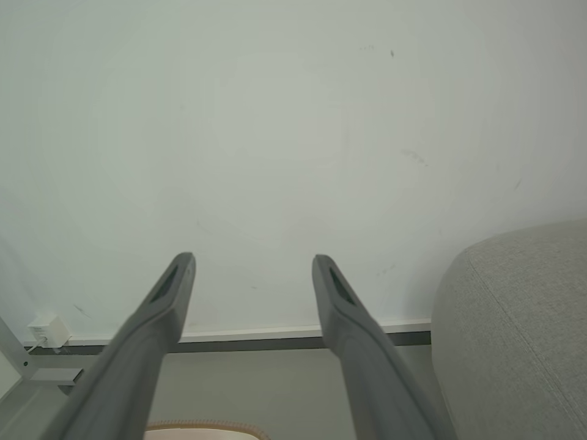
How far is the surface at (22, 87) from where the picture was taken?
0.540 m
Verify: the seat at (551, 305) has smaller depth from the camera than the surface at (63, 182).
yes
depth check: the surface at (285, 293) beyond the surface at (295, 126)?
yes
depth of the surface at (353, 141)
0.532 m
